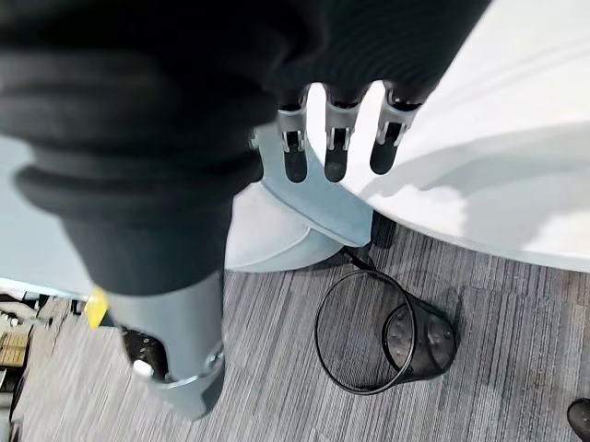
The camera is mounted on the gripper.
(1) What is the depth value of point x=438, y=401, in inches?
Solution: The depth is 26.2 in.
(2) Taking depth into account, what's the distance between point x=239, y=357 and point x=543, y=216, in inches?
Solution: That's roughly 43.2 in.
(3) How far does point x=543, y=216 lie from the point of view of this shot, in inches?
Solution: Roughly 5.5 in.
(4) How do point x=510, y=168 and point x=239, y=357 compare, which is closer to the camera?
Solution: Point x=510, y=168 is the nearer one.
(5) Give me the range from the camera to point x=441, y=116. Answer in inches.
Solution: The depth is 7.7 in.
(6) how far is it point x=510, y=168 to point x=441, y=116
Answer in inches.
Solution: Somewhere around 2.4 in.
(7) Point x=474, y=384 further away than point x=129, y=309? Write 1 for yes and 0 for no.
Solution: 1
